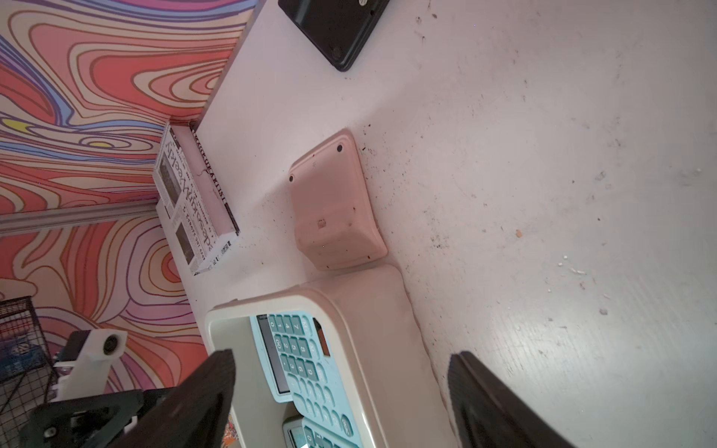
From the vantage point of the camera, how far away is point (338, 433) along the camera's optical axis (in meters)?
0.237

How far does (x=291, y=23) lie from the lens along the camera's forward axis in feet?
1.081

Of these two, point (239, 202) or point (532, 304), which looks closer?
point (532, 304)

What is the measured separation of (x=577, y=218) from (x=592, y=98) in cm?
8.1

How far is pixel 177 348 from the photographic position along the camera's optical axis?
0.699 metres

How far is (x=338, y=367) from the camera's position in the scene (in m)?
0.171

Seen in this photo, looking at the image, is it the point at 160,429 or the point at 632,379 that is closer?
the point at 160,429

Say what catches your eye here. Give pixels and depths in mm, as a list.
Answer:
- black calculator (337, 27): 273 mm
- magazine (194, 202): 488 mm
- pink calculator (334, 205): 300 mm

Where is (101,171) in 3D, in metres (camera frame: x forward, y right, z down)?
(0.567, -0.554, -0.111)

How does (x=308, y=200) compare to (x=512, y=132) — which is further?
(x=308, y=200)

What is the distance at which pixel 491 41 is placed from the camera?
0.680 ft

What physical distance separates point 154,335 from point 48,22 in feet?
2.123

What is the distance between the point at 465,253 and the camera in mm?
248

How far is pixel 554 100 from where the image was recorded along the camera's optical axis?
19.1cm

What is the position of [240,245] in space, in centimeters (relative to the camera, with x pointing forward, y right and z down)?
(49.8, -20.9, 3.9)

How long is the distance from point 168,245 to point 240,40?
2.041ft

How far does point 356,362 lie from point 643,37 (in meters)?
0.272

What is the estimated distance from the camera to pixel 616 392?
0.198 m
